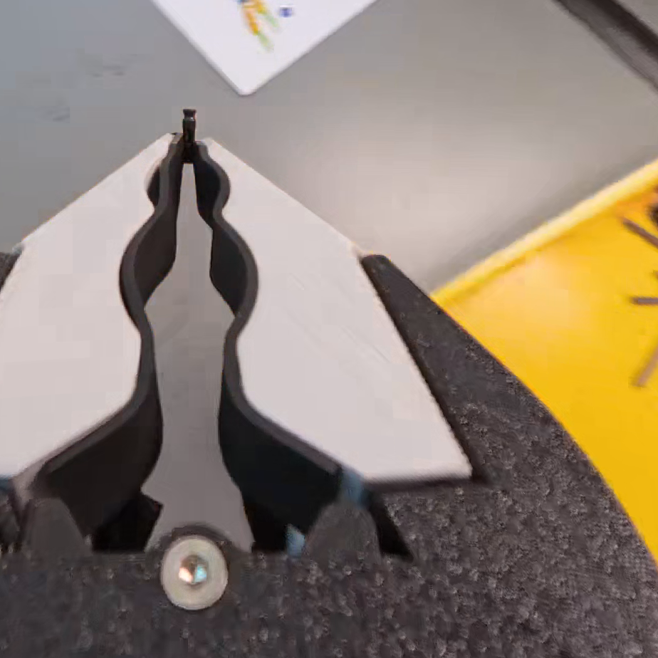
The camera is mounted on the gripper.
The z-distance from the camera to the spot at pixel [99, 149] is 26.1 cm.
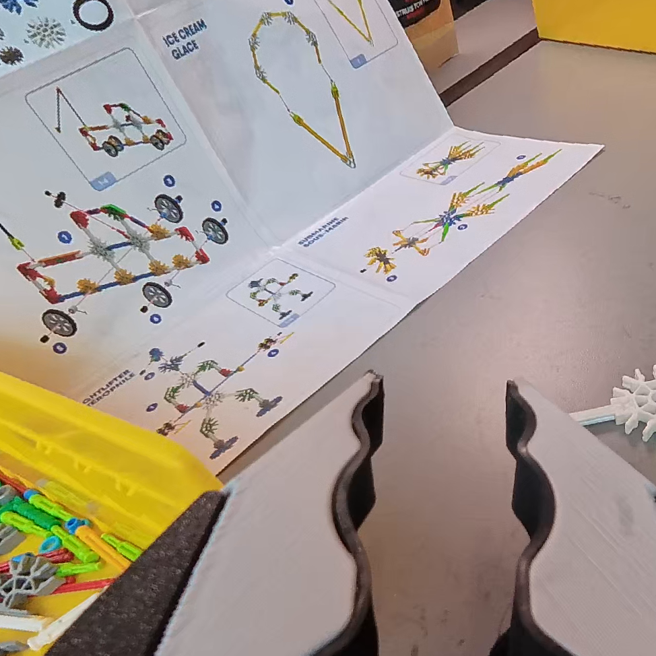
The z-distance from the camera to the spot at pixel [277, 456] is 10.6 cm.
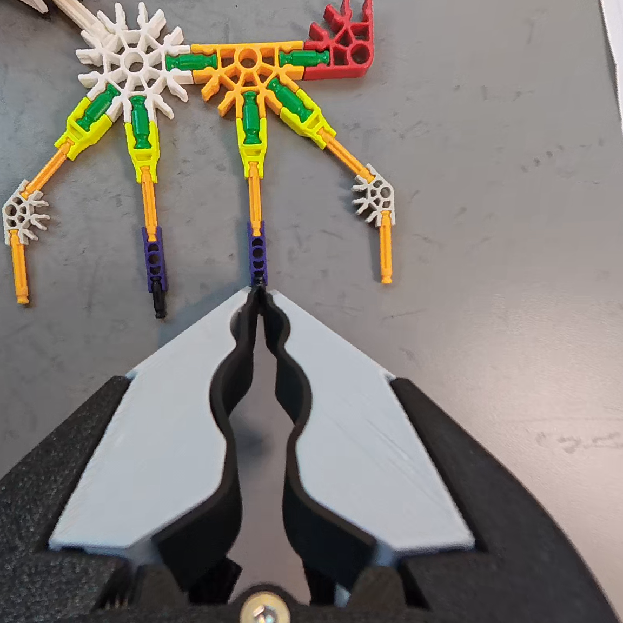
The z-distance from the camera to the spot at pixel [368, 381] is 9.7 cm.
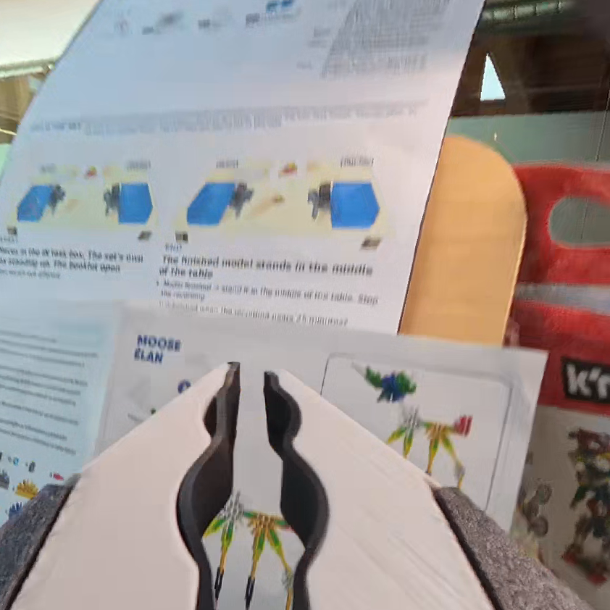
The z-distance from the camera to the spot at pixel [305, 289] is 29.3 cm.
